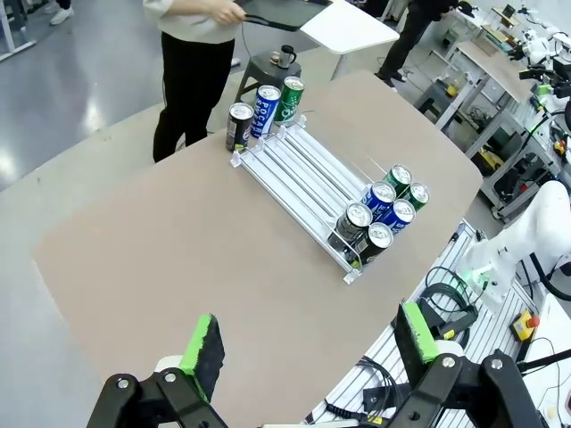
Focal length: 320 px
Question: Am I right that the surface at (78, 371) is closer to the camera than the surface at (103, 168), or not?
Answer: yes

Question: From the camera, how far is the surface at (376, 288) (cm)? Leave out the unit.
Answer: 67

Question: Which one's nearer, the surface at (142, 57) or the surface at (484, 14)?
Answer: surface at (142, 57)

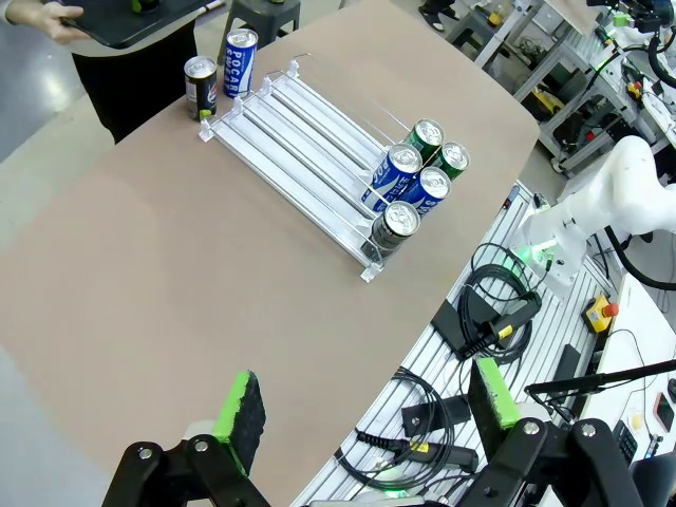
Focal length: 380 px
Question: Am I right that the surface at (394, 465) is closer to the camera than the surface at (339, 388), or not?
Answer: no

Question: From the camera, how far is the surface at (54, 337) (cm)? Leave out the unit.
Answer: 44

Question: Which one's nearer, the surface at (182, 312) or the surface at (505, 77)?
Answer: surface at (182, 312)

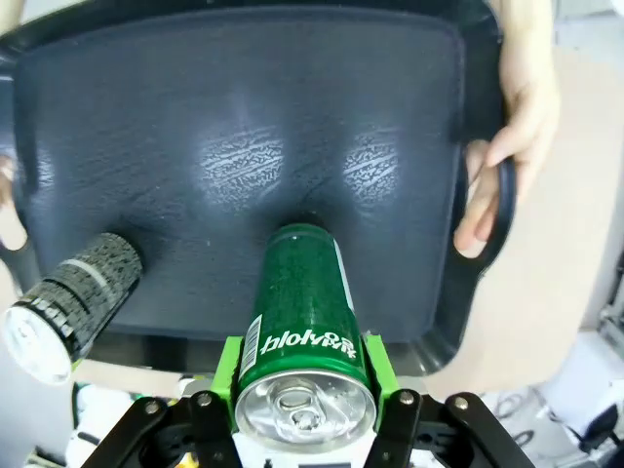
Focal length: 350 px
Question: Am I right that the surface at (590, 139) is closer to the camera than the surface at (145, 430), or not?
Answer: no

Question: From the camera, how far is the surface at (528, 267) (cm)? Leave out the unit.
Answer: 48

Question: Which one's nearer, the surface at (525, 334) or the surface at (553, 386)?
Answer: surface at (525, 334)

